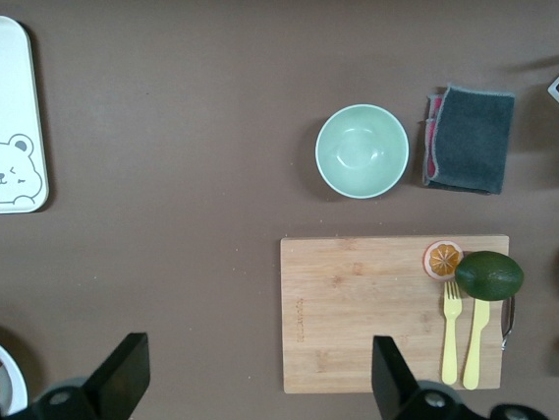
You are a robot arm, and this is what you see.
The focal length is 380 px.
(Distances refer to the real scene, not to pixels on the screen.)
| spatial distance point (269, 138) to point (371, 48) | 0.19 metres. |
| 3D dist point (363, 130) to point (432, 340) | 0.32 metres. |
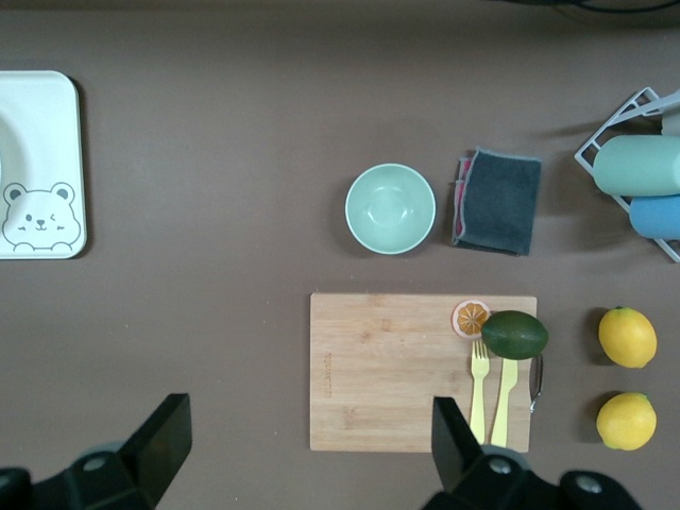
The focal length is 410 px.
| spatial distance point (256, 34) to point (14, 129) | 0.38 metres. |
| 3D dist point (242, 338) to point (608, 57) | 0.67 metres. |
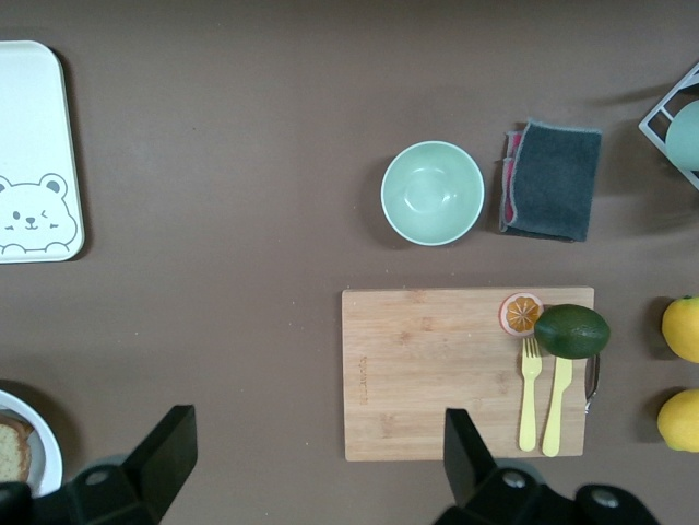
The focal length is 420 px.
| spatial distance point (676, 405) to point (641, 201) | 0.27 metres. |
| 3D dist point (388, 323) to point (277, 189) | 0.22 metres. |
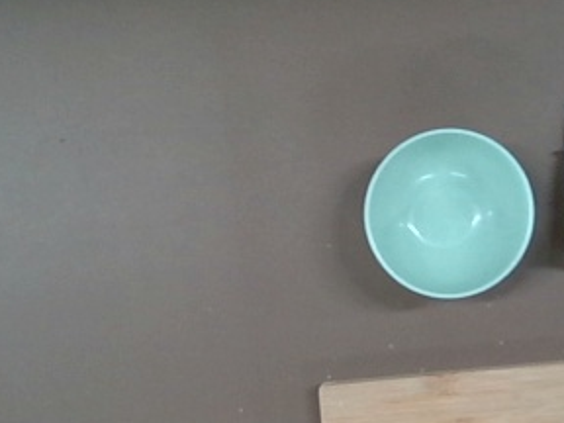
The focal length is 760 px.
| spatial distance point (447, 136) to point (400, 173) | 0.04 metres. |
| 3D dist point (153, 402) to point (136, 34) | 0.29 metres. |
